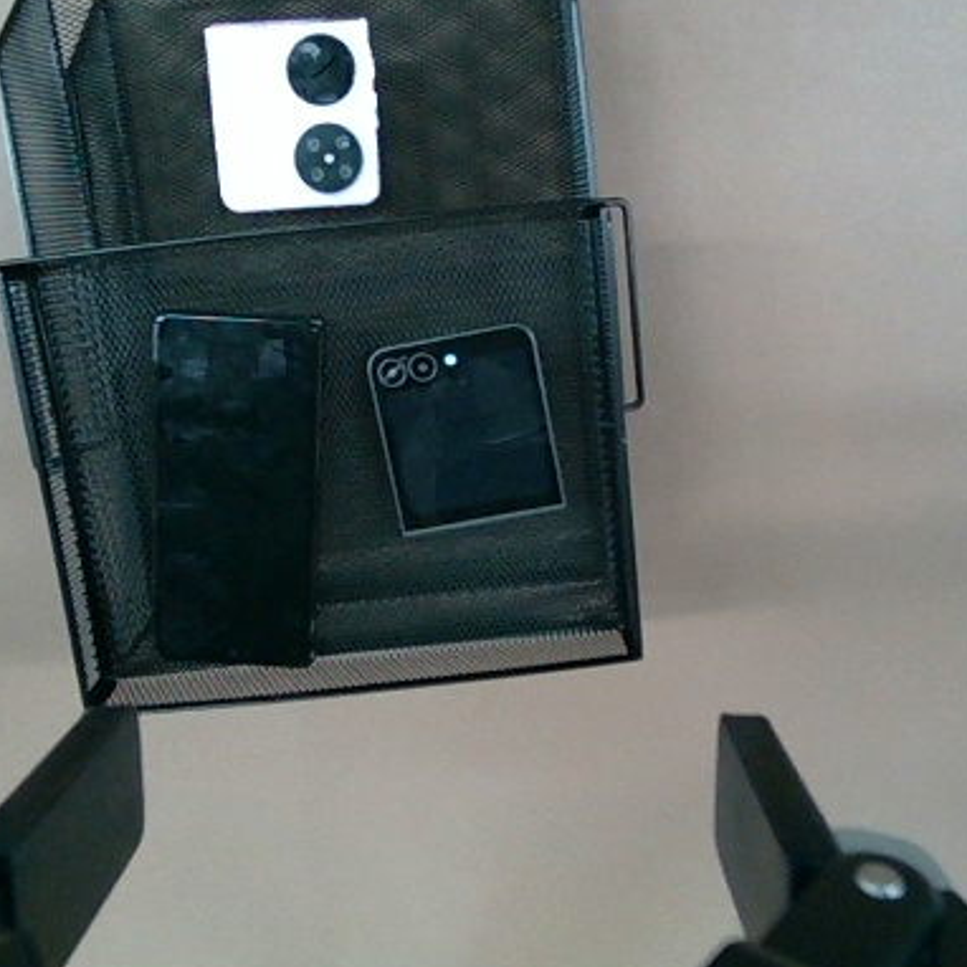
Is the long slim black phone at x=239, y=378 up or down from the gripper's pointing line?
up
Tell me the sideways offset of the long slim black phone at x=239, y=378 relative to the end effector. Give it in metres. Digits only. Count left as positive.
0.097
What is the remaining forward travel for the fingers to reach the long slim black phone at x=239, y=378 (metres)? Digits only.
0.253
